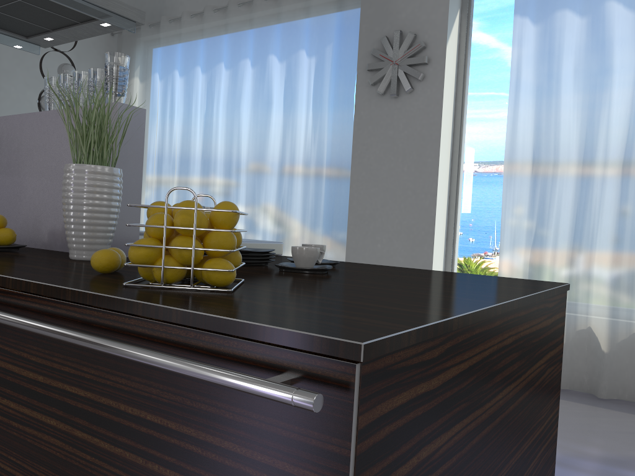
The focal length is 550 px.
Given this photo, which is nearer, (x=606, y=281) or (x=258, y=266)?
(x=258, y=266)

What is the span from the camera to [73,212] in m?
1.40

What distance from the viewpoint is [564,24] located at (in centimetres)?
368

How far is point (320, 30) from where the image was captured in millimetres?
4733

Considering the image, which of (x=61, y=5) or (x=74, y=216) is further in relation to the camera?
(x=61, y=5)

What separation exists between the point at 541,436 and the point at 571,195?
8.32 ft

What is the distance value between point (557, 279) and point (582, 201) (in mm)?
536

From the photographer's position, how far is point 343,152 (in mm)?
4573

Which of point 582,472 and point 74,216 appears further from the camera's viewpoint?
point 582,472

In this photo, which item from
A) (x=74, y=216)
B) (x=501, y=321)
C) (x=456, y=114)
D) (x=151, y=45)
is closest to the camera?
(x=501, y=321)

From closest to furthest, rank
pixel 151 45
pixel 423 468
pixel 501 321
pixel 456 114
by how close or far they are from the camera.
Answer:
pixel 423 468 < pixel 501 321 < pixel 456 114 < pixel 151 45

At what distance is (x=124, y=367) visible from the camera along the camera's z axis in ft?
2.62

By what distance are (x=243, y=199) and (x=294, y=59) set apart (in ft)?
4.42

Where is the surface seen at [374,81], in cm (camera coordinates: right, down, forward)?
(44, -122, 430)

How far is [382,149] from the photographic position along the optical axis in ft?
14.1

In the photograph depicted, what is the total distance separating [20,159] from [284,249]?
319 cm

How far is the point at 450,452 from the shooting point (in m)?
0.85

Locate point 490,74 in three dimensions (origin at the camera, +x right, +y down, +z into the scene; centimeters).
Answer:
(130, -123, 413)

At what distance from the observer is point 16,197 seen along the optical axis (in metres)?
1.87

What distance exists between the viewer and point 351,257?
4442mm

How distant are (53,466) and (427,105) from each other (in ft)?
12.2

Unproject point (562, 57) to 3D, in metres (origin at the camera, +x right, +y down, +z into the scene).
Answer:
(1.65, -1.21, 3.69)

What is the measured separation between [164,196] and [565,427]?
14.3 feet
